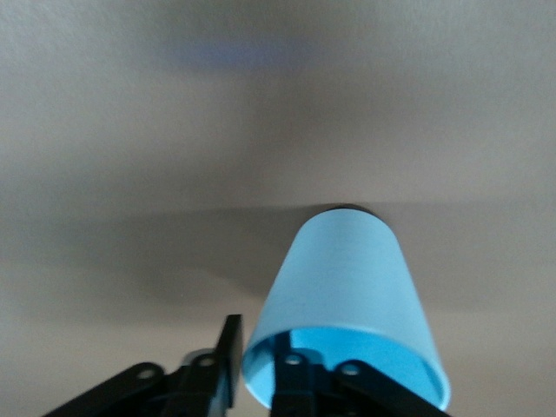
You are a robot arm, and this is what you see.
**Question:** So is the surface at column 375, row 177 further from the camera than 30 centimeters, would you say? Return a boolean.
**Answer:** false

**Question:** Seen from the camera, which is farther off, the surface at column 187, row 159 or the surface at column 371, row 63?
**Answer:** surface at column 187, row 159

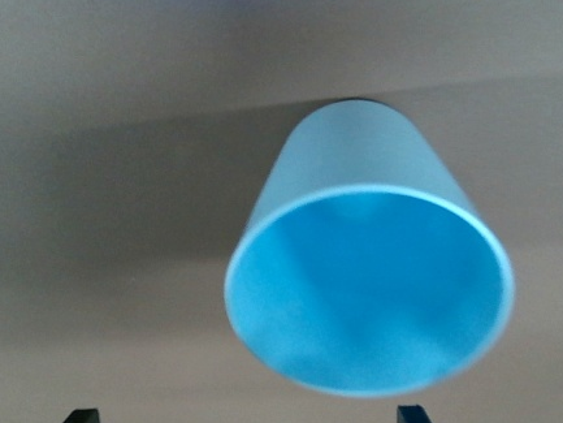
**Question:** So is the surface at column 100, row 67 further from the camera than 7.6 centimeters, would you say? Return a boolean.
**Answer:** true

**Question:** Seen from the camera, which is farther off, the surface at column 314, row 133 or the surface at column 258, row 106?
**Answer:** surface at column 258, row 106

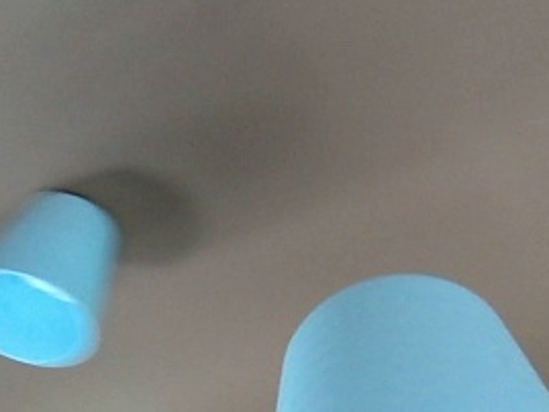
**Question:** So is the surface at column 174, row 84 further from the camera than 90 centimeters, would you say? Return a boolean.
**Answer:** false

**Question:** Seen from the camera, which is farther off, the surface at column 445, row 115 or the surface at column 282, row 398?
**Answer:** surface at column 445, row 115

